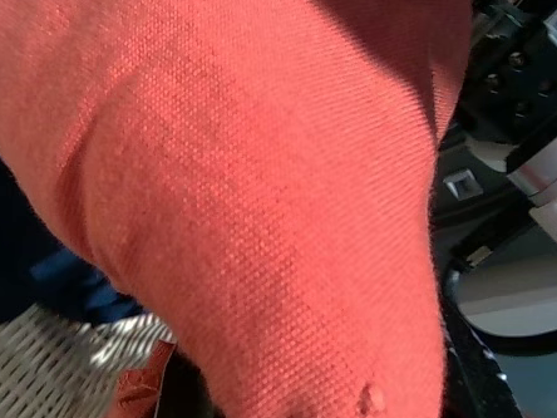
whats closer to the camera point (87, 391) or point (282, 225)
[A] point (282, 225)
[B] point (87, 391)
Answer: [A]
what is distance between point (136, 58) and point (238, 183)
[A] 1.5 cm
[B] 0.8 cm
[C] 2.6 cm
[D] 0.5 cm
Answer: [C]
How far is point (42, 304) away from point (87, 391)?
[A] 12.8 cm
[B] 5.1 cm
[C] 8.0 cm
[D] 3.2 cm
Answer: [B]
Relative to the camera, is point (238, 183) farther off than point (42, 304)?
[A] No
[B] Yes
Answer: [A]
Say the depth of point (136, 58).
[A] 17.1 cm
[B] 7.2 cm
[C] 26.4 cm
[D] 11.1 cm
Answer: [B]
